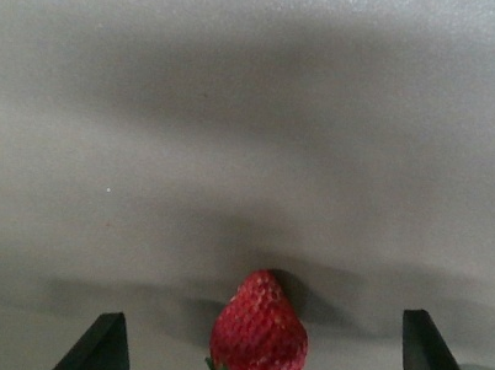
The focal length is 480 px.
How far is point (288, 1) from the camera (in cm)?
13.8
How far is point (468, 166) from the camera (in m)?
0.149
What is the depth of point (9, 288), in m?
0.172
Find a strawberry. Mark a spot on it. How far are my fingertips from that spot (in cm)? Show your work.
Where the fingertips would meet: at (266, 322), depth: about 16.4 cm
Strawberry: at (260, 338), depth: about 14.7 cm
Forward = object depth - fingertip depth = 14.7 - 16.4 = -1.7 cm
Right of the fingertips: about -0.1 cm
Down from the fingertips: about -0.1 cm
Straight-line distance = sqrt(forward^2 + right^2 + down^2) = sqrt((-1.7)^2 + (-0.1)^2 + (-0.1)^2) = 1.7 cm
